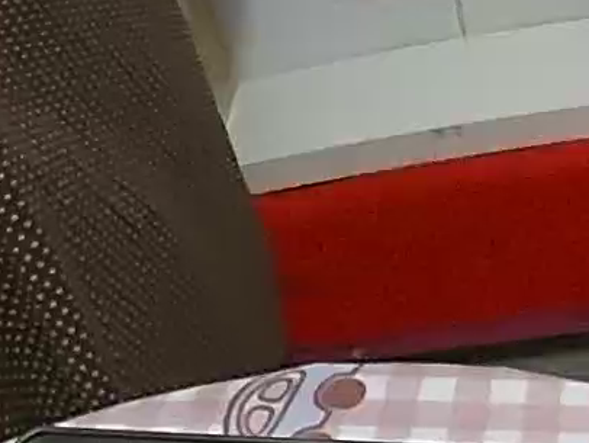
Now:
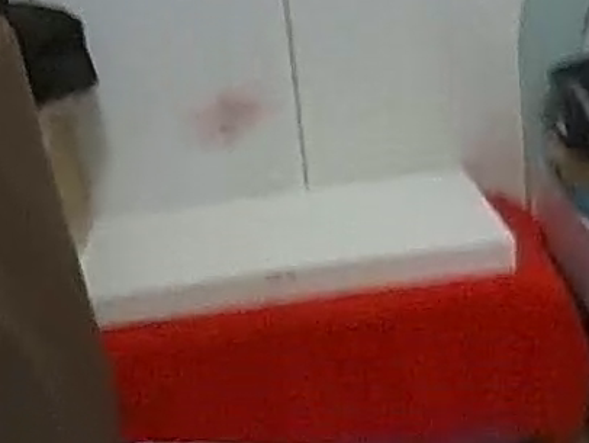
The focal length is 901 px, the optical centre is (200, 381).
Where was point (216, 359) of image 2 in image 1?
[379, 225]
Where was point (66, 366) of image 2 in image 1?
[216, 242]
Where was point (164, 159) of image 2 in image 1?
[310, 13]
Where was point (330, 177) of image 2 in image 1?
[487, 27]
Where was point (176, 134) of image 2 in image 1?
out of view
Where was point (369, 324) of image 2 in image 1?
[540, 184]
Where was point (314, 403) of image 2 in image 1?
[484, 269]
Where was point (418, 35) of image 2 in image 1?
out of view
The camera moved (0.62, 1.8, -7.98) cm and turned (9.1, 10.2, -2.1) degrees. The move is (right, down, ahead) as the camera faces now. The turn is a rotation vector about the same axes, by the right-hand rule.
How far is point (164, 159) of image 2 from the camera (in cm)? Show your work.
Same point in image 1: (310, 13)
Lens distortion: too large to triangulate
Estimated depth ≈ 149.1 cm
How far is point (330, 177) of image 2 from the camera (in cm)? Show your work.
Same point in image 1: (487, 27)
Lens distortion: too large to triangulate
Estimated depth ≈ 150.1 cm
